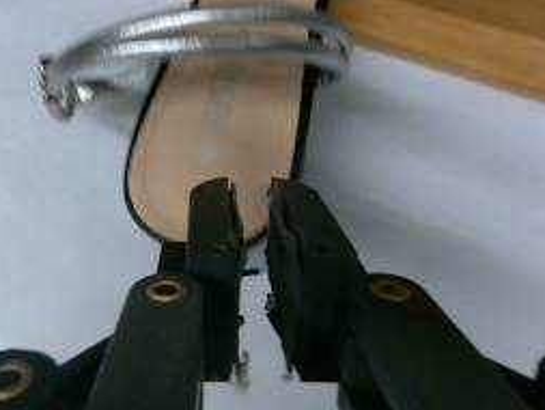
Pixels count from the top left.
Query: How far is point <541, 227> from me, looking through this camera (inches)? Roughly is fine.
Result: 7 inches
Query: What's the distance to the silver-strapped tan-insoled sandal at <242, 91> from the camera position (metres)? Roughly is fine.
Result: 0.17 metres
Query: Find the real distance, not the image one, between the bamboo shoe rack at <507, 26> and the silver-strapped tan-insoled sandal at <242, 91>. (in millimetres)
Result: 113 millimetres
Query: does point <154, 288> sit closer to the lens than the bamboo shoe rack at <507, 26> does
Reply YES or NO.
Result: YES
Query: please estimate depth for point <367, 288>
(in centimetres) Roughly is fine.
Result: 8 centimetres
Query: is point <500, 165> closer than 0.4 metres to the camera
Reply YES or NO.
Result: YES
